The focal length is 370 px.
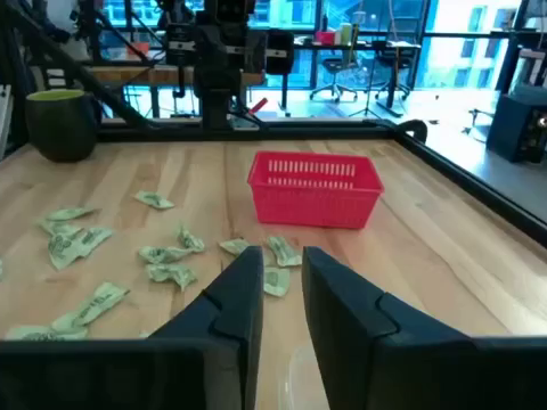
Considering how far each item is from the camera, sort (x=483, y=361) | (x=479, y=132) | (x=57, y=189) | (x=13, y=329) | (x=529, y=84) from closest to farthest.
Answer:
(x=483, y=361) → (x=13, y=329) → (x=57, y=189) → (x=529, y=84) → (x=479, y=132)

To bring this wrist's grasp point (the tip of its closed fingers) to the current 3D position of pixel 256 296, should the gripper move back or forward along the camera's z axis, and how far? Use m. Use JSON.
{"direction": "back", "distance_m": 0.031}

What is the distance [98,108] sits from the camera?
70.6 centimetres

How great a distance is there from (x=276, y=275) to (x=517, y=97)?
11.771ft

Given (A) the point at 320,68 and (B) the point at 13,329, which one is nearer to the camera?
(B) the point at 13,329

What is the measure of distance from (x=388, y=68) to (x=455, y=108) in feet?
2.934

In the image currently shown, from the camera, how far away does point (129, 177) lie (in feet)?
1.815

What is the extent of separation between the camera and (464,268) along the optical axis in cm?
38.3

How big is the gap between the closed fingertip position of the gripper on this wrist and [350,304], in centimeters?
4.0

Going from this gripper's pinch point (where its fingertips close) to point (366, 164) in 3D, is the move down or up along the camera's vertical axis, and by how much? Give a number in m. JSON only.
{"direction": "up", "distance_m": 0.071}

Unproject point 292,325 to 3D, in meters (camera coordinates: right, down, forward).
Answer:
(0.015, 0.097, 0.302)

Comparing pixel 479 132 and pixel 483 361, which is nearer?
pixel 483 361

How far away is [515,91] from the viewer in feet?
10.672

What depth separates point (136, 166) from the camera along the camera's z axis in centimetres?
59.3

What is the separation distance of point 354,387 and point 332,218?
366 millimetres

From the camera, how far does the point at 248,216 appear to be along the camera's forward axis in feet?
1.505

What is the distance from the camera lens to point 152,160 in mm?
622

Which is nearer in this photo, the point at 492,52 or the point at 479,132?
the point at 479,132

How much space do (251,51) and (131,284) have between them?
0.361m

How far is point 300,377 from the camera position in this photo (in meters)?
0.258

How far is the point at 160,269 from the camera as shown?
0.337m

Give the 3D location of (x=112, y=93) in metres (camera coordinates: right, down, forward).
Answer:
(-0.308, -0.212, 0.690)

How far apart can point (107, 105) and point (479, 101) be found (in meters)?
4.625

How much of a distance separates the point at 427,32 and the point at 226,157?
14.272 ft

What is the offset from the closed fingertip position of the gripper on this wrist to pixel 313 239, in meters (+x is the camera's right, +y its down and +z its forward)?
(0.039, 0.021, 0.309)

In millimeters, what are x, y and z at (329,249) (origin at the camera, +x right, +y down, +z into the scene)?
(60, 48, 401)

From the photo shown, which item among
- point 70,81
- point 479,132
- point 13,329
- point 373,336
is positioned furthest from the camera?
point 479,132
